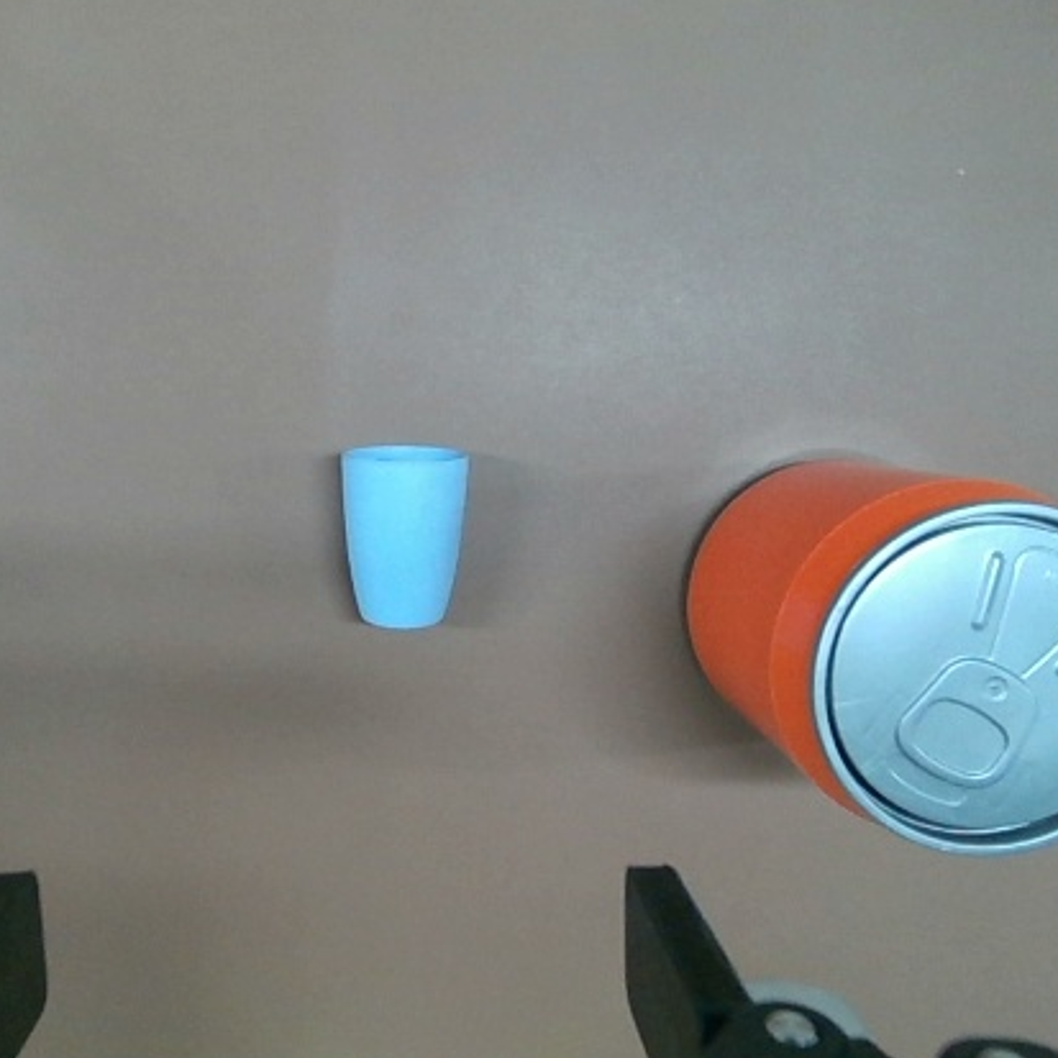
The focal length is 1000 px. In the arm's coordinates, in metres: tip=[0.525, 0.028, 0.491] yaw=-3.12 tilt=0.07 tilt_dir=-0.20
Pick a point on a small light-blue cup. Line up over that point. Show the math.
Small light-blue cup: pixel (406, 539)
Going straight down, the gripper lands at: (424, 549)
Gap right in the picture ≈ -0.011 m
Gap up in the picture ≈ 0.006 m
Picture right, in the arm's axes = (cos(yaw), sin(yaw)) = (cos(-3.12), sin(-3.12)) = (-1.000, -0.022)
Picture up, in the arm's axes = (-sin(yaw), cos(yaw)) = (0.022, -1.000)
Move = gap right · picture right + gap up · picture up = -0.011 · (-1.000, -0.022) + 0.006 · (0.022, -1.000) = (0.011, -0.006) m
Target = tip + move = (0.525, 0.028) + (0.011, -0.006) = (0.536, 0.022) m
Distance to move = √(0.011² + (-0.006)²) = 0.013 m
Lined up before the move (within 0.02 m)? 0.013 < 0.02, so yes
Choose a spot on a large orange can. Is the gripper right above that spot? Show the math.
Large orange can: pixel (905, 646)
Going straight down, the gripper lands at: (424, 549)
Gap right in the picture ≈ 0.225 m
Gap up in the picture ≈ -0.029 m
Picture right, in the arm's axes = (cos(yaw), sin(yaw)) = (cos(-3.12), sin(-3.12)) = (-1.000, -0.022)
Picture up, in the arm's axes = (-sin(yaw), cos(yaw)) = (0.022, -1.000)
Move = gap right · picture right + gap up · picture up = 0.225 · (-1.000, -0.022) + (-0.029) · (0.022, -1.000) = (-0.226, 0.024) m
Target = tip + move = (0.525, 0.028) + (-0.226, 0.024) = (0.299, 0.052) m
Distance to move = √((-0.226)² + 0.024²) = 0.227 m
Lined up (within 0.02 m)? 0.227 ≥ 0.02, so no
